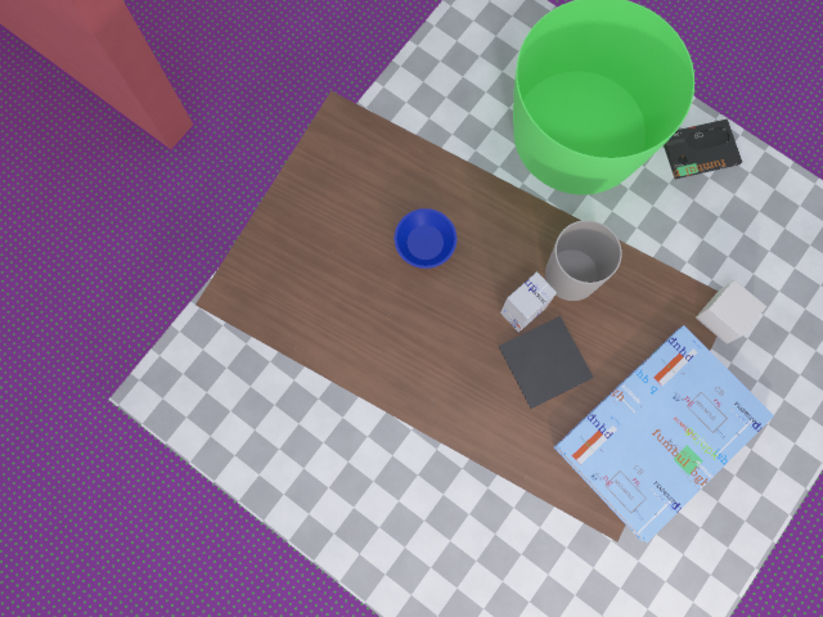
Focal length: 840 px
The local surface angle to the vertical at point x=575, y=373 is 90 deg.
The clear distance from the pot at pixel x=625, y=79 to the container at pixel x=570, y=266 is 0.062 m.
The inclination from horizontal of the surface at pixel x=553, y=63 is 83 deg.
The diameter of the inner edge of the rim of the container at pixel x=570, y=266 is 0.078 m.
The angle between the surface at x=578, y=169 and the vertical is 5 deg.
